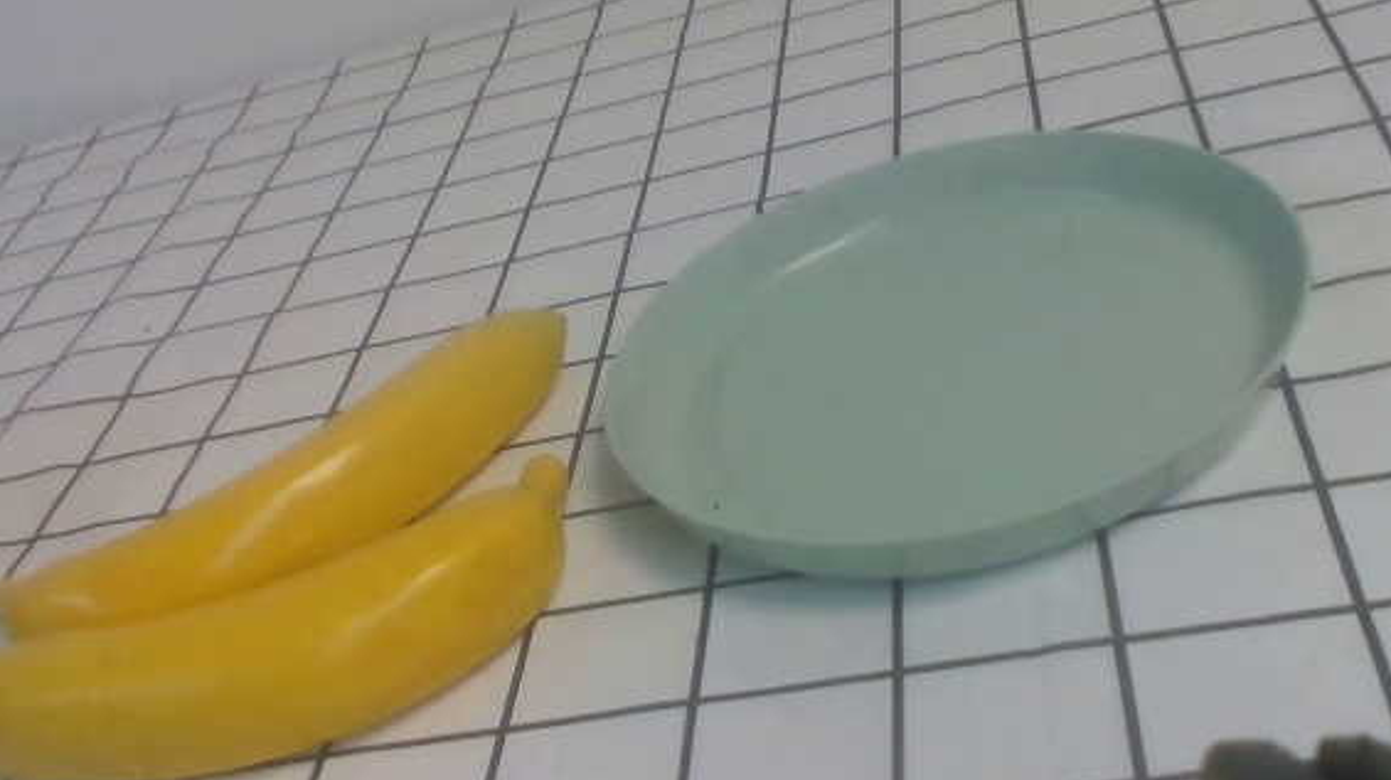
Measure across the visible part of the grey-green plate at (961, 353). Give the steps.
Actual size ≈ 18.2 cm
Opposite edges: (625, 470), (1303, 244)
Size in pixels = √((1303 − 625)² + (470 − 244)²) = 715 px
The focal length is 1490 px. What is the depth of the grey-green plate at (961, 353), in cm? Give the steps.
Depth = focal length × actual size / size in pixels = 1490 × 18.2 / 715 = 37.9 cm
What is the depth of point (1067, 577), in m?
0.34
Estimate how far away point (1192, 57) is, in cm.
49.8
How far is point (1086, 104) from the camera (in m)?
0.50
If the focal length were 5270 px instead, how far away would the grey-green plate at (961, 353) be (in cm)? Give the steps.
Depth = focal length × actual size / size in pixels = 5270 × 18.2 / 715 = 134.1 cm
